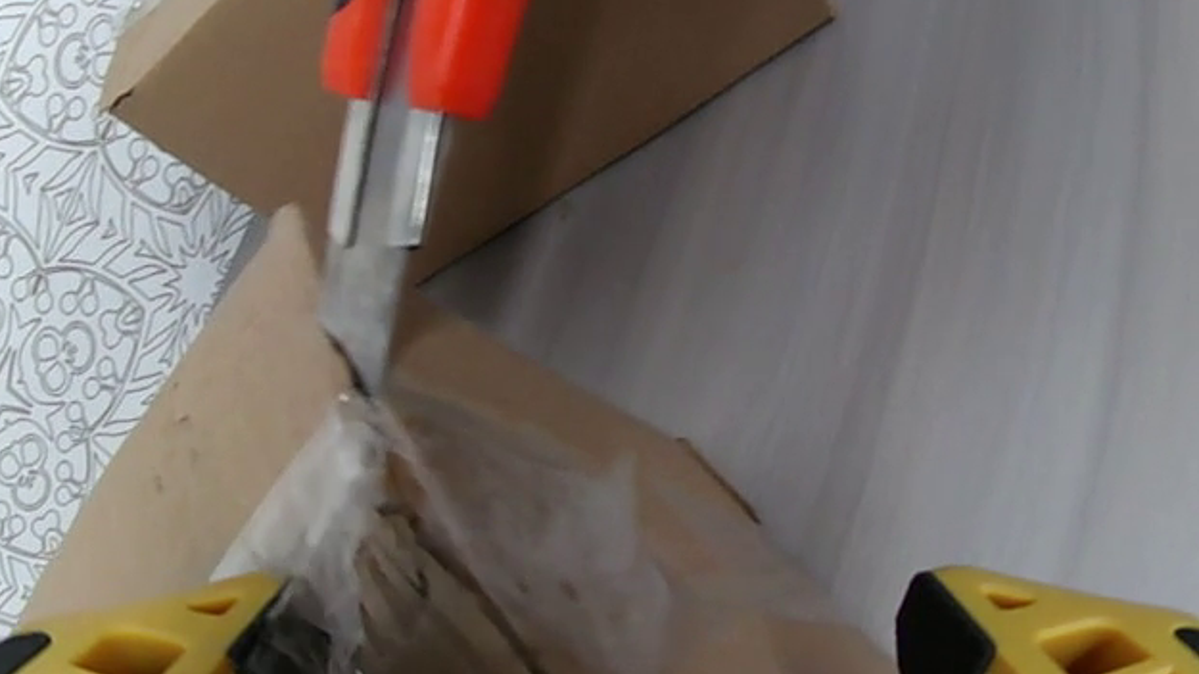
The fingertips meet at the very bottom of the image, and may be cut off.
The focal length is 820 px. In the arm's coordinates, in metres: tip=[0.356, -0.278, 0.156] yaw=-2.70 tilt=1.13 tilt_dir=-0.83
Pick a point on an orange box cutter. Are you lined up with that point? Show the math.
Orange box cutter: at (432, 2)
Spot straight below the gripper: (866, 644)
Gap right in the image ≈ -0.003 m
Gap up in the image ≈ 0.070 m
Image right, in the arm's axes = (cos(yaw), sin(yaw)) = (cos(-2.70), sin(-2.70)) = (-0.904, -0.427)
Image up, in the arm's axes = (-sin(yaw), cos(yaw)) = (0.427, -0.904)
Move = gap right × image right + gap up × image up = -0.003 × (-0.904, -0.427) + 0.070 × (0.427, -0.904) = (0.033, -0.062) m
Target = tip + move = (0.356, -0.278) + (0.033, -0.062) = (0.389, -0.340) m
Distance to move = √(0.033² + (-0.062)²) = 0.070 m
Lined up (within 0.02 m)? 0.070 ≥ 0.02, so no
